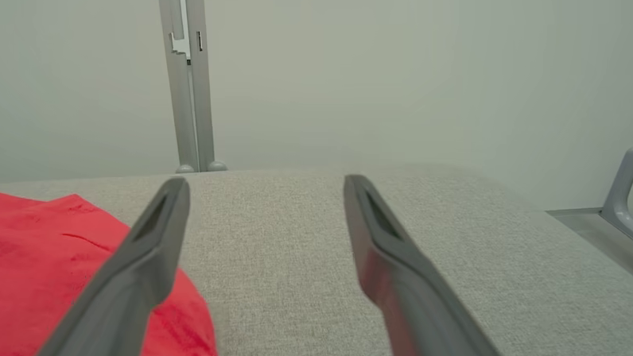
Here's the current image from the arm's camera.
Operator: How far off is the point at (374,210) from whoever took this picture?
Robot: 98 millimetres
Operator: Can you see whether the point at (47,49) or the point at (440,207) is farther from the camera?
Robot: the point at (47,49)
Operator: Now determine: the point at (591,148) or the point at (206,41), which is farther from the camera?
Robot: the point at (591,148)
